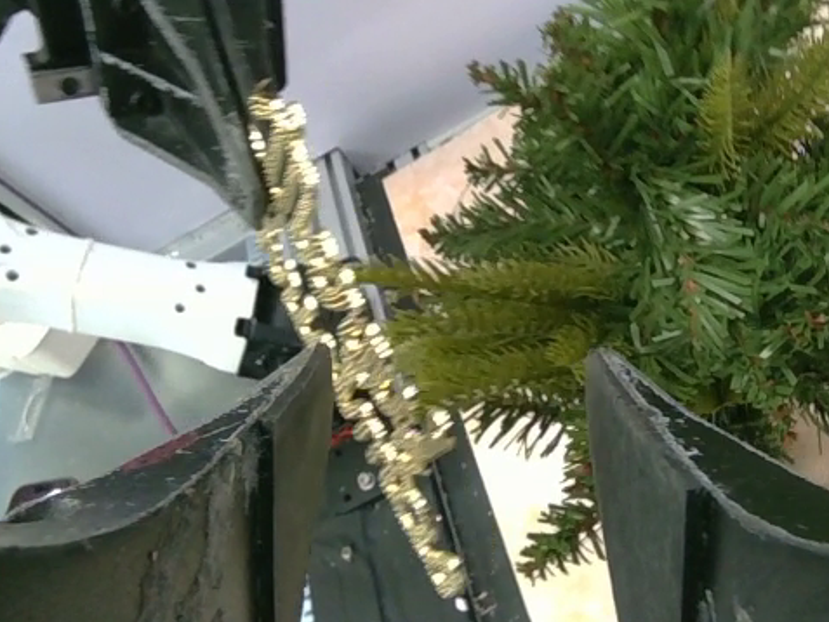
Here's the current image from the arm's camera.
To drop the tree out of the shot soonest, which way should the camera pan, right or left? left
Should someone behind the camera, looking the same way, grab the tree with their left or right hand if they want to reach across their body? left
